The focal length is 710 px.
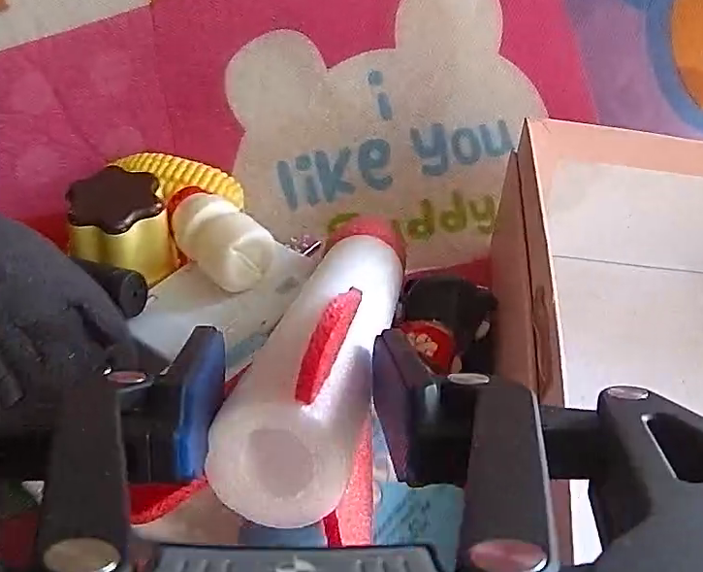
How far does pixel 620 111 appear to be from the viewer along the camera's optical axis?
0.315 metres

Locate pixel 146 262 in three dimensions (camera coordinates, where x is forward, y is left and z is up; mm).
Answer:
(262, 76, 8)

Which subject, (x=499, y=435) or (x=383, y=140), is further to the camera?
(x=383, y=140)

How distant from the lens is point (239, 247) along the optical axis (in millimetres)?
256

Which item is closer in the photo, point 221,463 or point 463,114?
point 221,463

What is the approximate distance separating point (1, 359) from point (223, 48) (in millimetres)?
205

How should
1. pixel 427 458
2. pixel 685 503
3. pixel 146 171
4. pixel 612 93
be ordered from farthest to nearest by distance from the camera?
pixel 612 93 → pixel 146 171 → pixel 427 458 → pixel 685 503

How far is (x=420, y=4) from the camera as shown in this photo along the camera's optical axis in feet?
1.050

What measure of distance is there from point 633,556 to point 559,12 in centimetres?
30.7

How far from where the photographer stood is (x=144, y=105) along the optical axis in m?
0.330

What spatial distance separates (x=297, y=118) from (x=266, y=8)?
2.27 inches

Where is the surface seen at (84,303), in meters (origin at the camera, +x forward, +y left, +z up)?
(0.198, 0.076, -0.006)

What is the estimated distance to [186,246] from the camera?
0.260 meters

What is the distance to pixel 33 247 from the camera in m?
0.202

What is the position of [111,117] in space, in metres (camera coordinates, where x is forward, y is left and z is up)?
(0.330, 0.116, 0.080)

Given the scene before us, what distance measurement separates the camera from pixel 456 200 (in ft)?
1.053

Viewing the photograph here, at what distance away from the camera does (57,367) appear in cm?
18.4

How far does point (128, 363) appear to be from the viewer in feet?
0.642

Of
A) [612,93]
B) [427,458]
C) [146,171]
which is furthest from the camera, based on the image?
[612,93]

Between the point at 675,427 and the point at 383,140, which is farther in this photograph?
the point at 383,140

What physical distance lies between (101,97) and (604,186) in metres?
0.237

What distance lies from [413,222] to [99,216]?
0.450ft

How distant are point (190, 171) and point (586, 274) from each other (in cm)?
17.2
